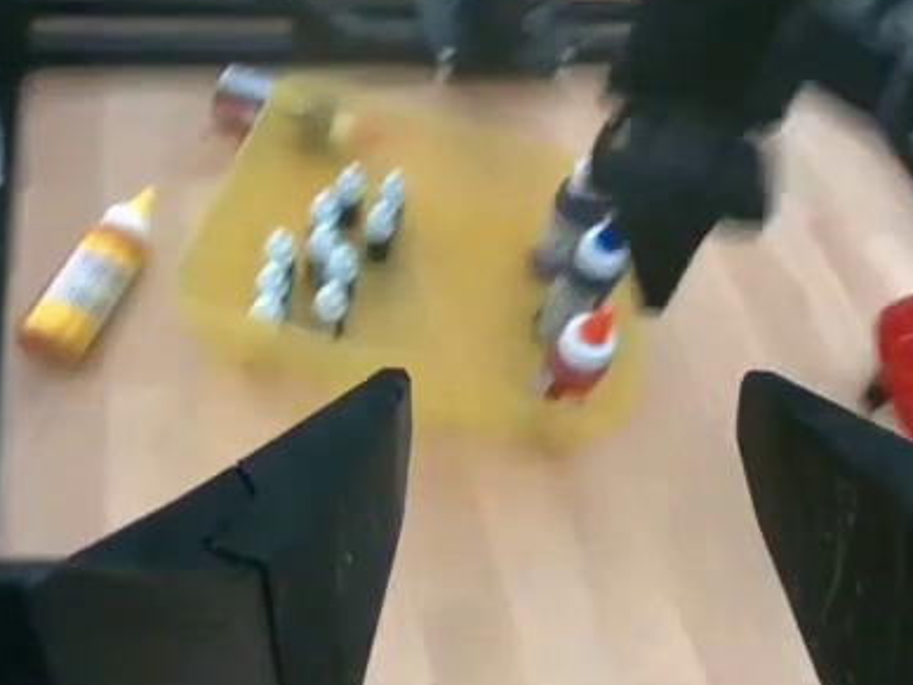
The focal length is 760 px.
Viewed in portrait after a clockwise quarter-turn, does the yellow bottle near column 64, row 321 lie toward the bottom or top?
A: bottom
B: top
B: top
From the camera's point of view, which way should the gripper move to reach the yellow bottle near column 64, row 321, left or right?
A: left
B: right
A: left
